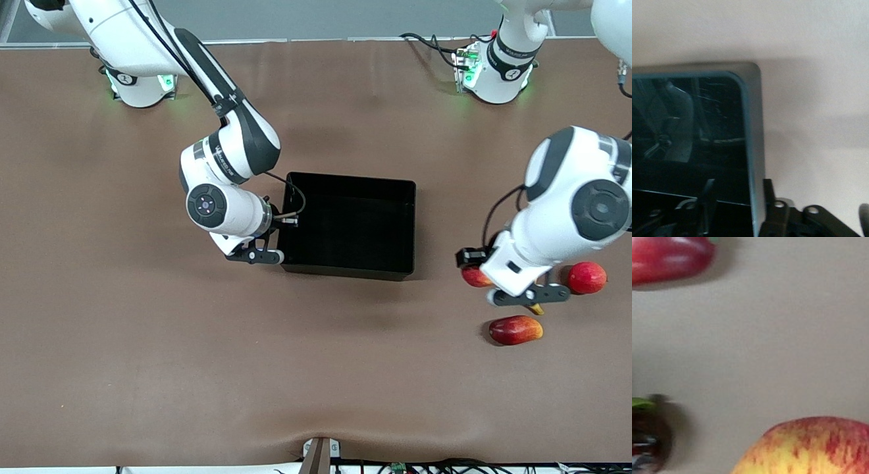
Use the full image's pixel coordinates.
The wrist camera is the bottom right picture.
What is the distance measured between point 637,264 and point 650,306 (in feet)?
0.205

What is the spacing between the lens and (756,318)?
1.264ft

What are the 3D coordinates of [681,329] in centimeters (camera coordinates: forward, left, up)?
(39.8, 5.3, 2.0)

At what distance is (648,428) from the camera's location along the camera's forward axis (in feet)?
1.230

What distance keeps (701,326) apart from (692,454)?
4.34 inches

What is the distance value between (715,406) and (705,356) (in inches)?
1.67

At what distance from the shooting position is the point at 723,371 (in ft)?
1.306

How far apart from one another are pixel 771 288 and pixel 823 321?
48 millimetres

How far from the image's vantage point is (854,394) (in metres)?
0.381

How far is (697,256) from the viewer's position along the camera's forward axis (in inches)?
13.57

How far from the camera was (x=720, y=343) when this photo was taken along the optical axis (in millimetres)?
394

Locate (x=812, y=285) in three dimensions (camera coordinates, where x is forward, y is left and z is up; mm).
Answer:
(372, -49, 55)

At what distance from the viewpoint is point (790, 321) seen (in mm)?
380

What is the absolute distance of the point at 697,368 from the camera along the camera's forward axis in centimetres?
40.2

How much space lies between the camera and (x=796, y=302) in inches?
14.83

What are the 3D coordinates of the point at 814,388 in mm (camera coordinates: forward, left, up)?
(386, -53, -27)
